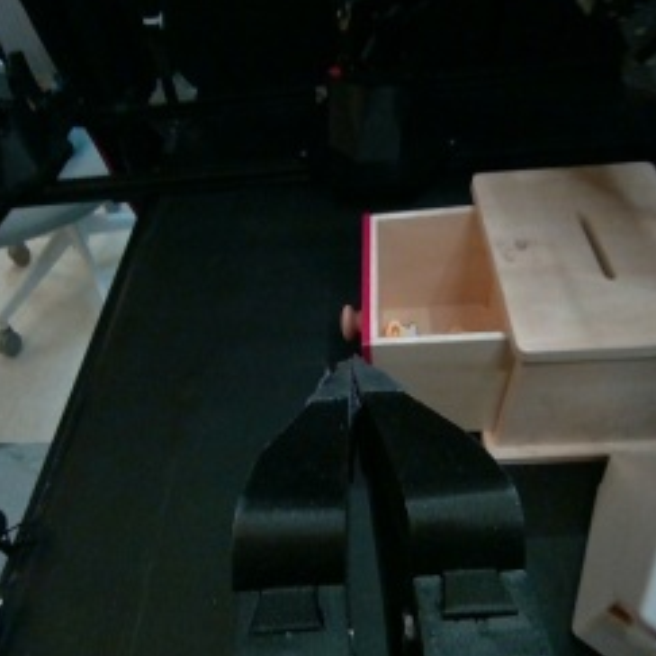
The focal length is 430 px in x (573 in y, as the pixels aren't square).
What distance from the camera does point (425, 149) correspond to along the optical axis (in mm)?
567

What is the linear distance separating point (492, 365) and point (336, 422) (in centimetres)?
23.9

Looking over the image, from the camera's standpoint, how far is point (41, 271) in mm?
1510

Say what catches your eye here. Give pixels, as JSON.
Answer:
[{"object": "knob", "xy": [344, 325]}]

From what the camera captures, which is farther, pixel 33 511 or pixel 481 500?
pixel 33 511

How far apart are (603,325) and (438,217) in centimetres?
14.5

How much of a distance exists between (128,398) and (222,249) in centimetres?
18.4

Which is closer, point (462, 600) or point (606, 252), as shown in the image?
point (462, 600)

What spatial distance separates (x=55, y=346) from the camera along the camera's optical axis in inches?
55.36

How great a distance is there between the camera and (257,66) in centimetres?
66.3

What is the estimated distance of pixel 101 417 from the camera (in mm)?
412

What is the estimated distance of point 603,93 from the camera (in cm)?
65.0

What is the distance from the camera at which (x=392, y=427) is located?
0.324ft

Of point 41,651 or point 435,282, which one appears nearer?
point 41,651

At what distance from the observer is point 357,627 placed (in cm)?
29.9

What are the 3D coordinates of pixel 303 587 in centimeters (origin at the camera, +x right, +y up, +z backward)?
(-0.4, -3.3, -7.1)

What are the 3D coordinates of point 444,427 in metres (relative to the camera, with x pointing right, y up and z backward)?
(0.027, -0.017, -0.098)

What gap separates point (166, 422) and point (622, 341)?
37.5 cm
